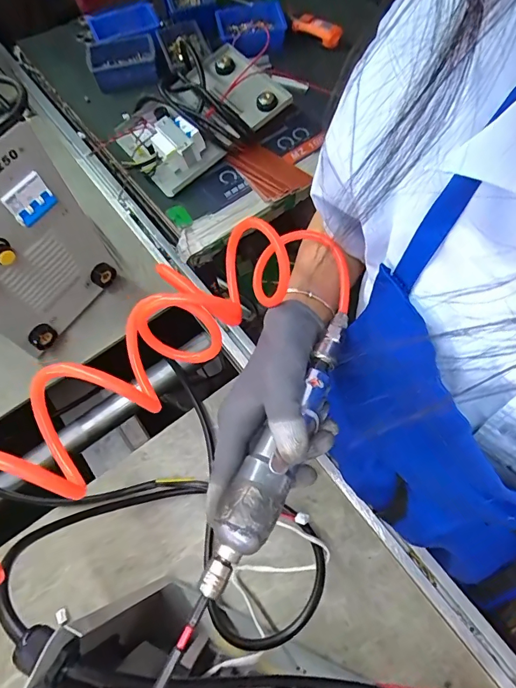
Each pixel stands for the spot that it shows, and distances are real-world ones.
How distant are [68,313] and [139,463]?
0.269 meters

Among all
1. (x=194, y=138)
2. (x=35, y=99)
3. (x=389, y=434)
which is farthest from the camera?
(x=35, y=99)

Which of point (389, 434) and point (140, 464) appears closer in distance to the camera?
point (389, 434)

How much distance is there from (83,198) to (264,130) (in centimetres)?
37.6

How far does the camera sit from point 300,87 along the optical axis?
889 millimetres

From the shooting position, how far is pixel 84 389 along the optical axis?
0.710 metres

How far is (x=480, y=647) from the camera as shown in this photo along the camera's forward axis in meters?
0.523

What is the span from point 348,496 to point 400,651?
0.185 m

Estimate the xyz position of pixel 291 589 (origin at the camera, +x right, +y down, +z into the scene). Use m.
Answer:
(0.045, 0.326, 0.552)

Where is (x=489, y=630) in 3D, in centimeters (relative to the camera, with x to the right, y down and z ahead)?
(28.1, 34.8, 50.5)

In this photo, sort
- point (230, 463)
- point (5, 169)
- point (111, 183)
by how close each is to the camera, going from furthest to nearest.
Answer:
point (111, 183) → point (5, 169) → point (230, 463)

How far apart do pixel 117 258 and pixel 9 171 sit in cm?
26.7

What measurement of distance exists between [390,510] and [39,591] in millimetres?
468

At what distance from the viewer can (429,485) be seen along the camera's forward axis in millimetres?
400

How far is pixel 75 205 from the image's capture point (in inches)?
23.11

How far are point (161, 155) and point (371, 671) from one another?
2.785 ft

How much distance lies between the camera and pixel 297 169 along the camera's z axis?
80.7 cm

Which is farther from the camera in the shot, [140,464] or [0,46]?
[0,46]

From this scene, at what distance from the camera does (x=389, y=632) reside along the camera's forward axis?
1.695 ft

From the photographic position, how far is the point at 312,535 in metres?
0.501

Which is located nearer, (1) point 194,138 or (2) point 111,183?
(1) point 194,138

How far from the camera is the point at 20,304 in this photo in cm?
58.9

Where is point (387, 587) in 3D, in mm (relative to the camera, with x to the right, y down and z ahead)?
(168, 316, 538)
